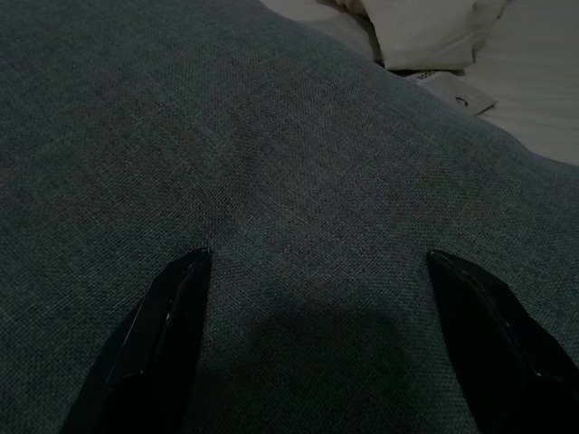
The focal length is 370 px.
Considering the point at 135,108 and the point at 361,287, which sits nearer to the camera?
the point at 361,287

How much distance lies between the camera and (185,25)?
0.157 m

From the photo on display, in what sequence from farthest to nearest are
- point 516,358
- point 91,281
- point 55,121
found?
point 55,121 → point 91,281 → point 516,358

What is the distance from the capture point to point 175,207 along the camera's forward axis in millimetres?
107

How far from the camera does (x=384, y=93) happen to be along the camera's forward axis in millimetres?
150

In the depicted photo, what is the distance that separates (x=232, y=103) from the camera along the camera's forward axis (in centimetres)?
13.2

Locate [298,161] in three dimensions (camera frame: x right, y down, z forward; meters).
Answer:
(0.003, -0.017, 0.122)

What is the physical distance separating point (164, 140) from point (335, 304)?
2.93 inches

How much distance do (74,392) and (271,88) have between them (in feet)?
0.369

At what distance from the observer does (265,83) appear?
0.140m

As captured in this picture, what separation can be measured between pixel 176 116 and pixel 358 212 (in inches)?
2.71

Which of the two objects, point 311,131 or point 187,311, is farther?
point 311,131

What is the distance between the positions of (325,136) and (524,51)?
1.291 feet

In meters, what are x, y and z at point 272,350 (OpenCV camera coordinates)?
(-0.004, 0.034, 0.091)

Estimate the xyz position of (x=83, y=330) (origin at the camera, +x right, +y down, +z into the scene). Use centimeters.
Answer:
(-4.9, 2.8, 8.6)

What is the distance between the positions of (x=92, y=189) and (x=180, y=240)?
29 mm

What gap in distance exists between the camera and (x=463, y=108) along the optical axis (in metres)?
0.330

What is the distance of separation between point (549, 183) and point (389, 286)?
0.273 ft

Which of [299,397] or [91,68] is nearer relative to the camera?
[299,397]

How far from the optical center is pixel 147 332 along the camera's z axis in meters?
0.070

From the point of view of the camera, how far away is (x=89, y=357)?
8.3 centimetres

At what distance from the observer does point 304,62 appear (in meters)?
0.152

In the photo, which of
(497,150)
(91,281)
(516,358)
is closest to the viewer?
(516,358)
